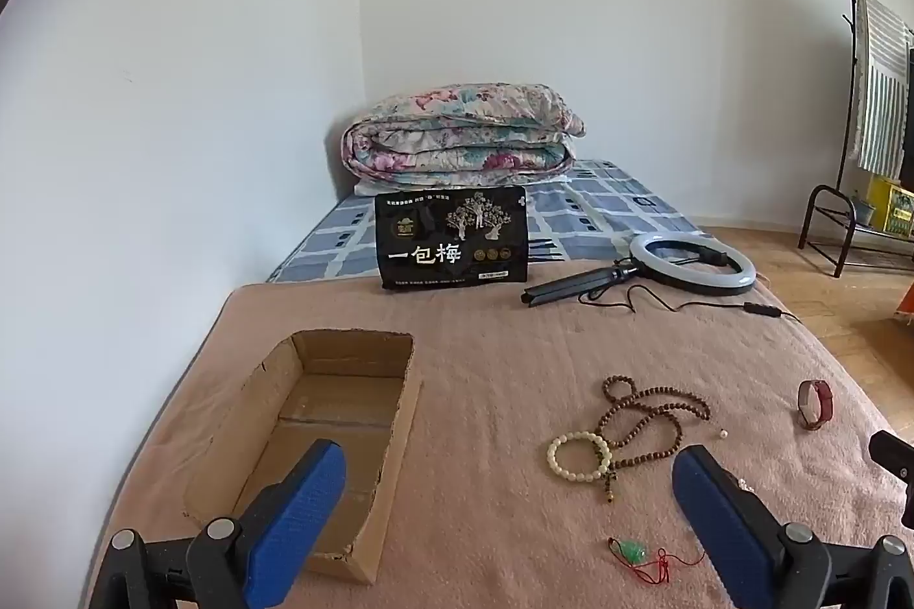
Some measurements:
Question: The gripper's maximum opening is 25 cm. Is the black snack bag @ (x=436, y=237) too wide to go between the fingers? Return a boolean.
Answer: false

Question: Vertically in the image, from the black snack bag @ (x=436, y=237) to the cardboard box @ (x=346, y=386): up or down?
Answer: down

